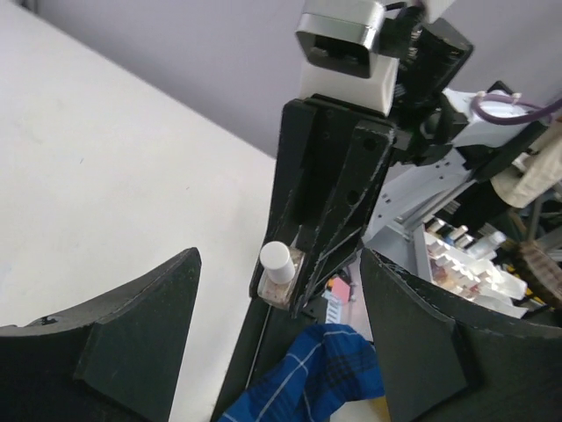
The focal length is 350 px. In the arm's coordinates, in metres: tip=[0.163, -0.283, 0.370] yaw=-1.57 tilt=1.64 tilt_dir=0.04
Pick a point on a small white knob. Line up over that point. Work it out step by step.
Small white knob: at (276, 259)
Going straight down, the gripper lands: below the image
Offset right in the image ≈ 0.011 m
Offset up in the image ≈ 0.019 m
Image right, in the arm's axes = (cos(yaw), sin(yaw)) = (cos(-1.57), sin(-1.57)) = (0.001, -1.000)
Image up, in the arm's axes = (-sin(yaw), cos(yaw)) = (1.000, 0.001)
Move = offset right · image right + offset up · image up = 0.011 · (0.001, -1.000) + 0.019 · (1.000, 0.001) = (0.019, -0.011) m
Goal = tip + move = (0.163, -0.283) + (0.019, -0.011) = (0.182, -0.294) m
Length of the move = √(0.019² + (-0.011)²) = 0.022 m
Lined up before moving (within 0.02 m)? 0.022 ≥ 0.02, so no
